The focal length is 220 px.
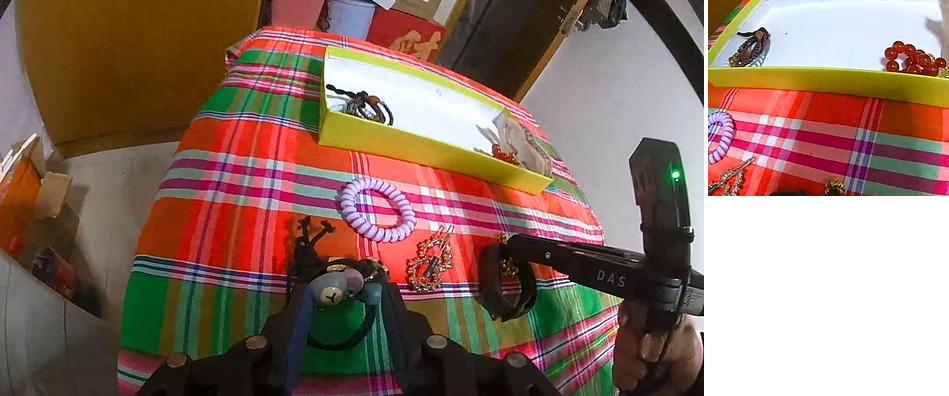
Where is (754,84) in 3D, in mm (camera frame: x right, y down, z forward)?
(-67, -14, 197)

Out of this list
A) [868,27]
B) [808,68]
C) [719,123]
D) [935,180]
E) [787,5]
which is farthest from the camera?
[787,5]

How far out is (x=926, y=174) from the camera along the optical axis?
121 millimetres

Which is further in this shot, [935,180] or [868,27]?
[868,27]

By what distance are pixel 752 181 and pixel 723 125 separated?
62 mm

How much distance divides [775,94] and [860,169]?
0.328 ft

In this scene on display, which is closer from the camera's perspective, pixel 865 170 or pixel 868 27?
pixel 865 170

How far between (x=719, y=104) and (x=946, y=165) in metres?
0.205

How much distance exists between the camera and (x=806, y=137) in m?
0.158

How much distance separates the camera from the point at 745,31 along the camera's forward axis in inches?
10.29

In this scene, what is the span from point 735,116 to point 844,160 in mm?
111

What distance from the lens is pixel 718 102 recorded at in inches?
8.24

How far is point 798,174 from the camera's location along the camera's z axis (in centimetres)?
14.1

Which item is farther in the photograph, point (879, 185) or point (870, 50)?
point (870, 50)

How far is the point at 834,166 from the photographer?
139 millimetres

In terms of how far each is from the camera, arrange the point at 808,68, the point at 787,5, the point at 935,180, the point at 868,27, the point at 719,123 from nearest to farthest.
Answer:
the point at 935,180, the point at 808,68, the point at 719,123, the point at 868,27, the point at 787,5

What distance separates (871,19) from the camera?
22.3 cm

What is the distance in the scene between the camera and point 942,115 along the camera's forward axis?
0.141 metres

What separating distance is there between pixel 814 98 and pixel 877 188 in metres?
0.087

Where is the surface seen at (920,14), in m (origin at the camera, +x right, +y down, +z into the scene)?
(0.097, -0.092, 0.212)

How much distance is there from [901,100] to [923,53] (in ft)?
0.138

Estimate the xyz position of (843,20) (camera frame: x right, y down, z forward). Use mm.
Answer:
(17, -85, 232)

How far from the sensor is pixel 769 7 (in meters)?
0.292
